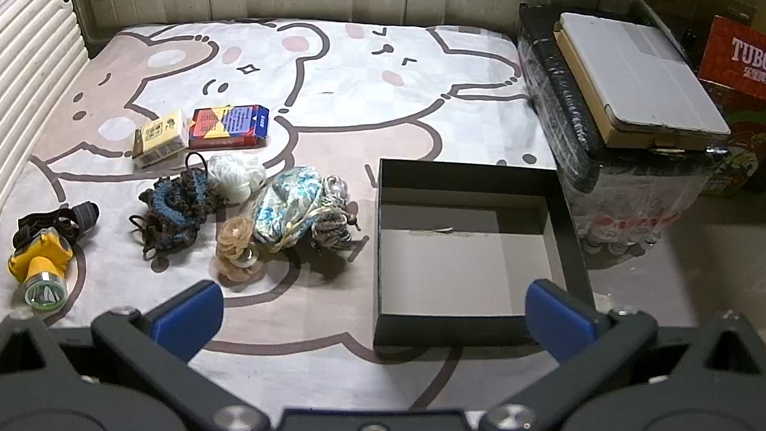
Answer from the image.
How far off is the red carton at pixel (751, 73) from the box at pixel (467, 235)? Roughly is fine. 56 cm.
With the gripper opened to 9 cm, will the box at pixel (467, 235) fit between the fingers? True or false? False.
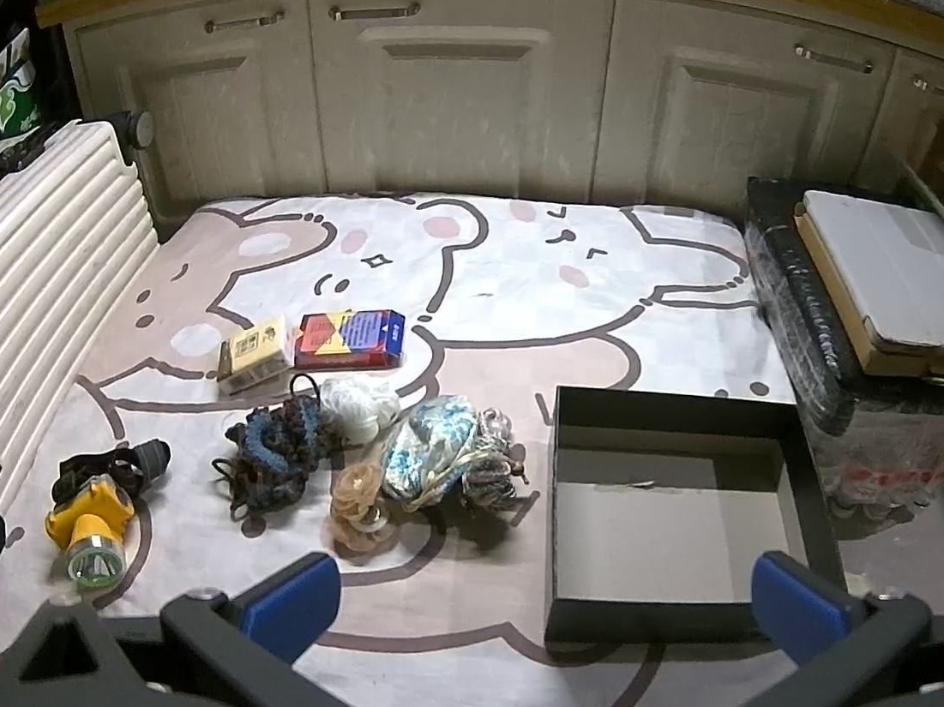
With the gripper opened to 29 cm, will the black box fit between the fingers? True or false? True.
